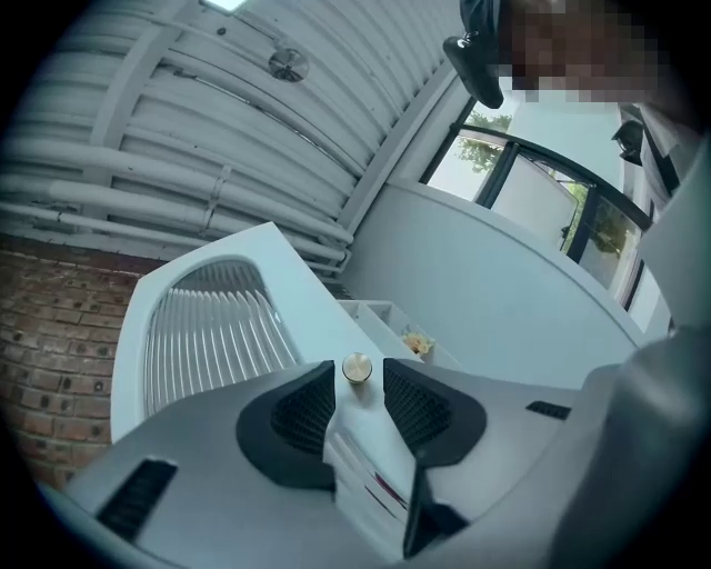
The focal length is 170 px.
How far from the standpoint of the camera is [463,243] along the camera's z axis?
1.002 meters

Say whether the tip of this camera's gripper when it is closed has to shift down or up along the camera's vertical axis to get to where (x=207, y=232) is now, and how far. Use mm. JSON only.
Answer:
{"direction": "up", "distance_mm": 298}

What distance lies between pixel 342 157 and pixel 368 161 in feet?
1.078

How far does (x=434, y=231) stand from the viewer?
1138 mm

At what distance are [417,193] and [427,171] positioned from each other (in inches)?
20.93

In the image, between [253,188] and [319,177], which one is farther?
[319,177]

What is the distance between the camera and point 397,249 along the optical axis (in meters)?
1.317

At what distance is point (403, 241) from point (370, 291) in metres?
0.499

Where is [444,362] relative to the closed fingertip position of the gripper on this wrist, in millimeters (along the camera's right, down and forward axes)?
(419, 350, 601)

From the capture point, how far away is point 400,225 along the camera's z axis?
52.04 inches

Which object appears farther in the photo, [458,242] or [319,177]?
[319,177]

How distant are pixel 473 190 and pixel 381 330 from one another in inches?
60.58

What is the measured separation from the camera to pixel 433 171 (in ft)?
4.832

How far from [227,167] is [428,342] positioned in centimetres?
126.2

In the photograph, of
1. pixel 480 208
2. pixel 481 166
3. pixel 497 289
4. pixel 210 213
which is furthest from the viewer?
pixel 481 166

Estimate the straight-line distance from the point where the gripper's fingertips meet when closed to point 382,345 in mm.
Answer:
559

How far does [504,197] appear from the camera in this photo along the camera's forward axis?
1.079 metres

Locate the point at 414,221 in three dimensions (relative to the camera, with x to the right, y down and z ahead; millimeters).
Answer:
(458, -458, 1243)

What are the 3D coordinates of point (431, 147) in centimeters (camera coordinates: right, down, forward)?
(74.3, -132.0, 133.0)

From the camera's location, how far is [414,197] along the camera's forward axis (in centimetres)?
126.0

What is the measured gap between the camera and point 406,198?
1.312 meters

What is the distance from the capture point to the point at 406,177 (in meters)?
1.393

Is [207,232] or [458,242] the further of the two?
[458,242]

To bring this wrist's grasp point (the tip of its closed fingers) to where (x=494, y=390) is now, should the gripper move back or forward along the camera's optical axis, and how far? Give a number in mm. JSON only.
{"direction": "back", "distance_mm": 60}

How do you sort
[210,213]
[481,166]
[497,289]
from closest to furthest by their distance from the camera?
1. [210,213]
2. [497,289]
3. [481,166]

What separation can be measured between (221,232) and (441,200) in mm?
1448

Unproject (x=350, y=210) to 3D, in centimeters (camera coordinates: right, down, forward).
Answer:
(-6.0, -66.4, 153.8)
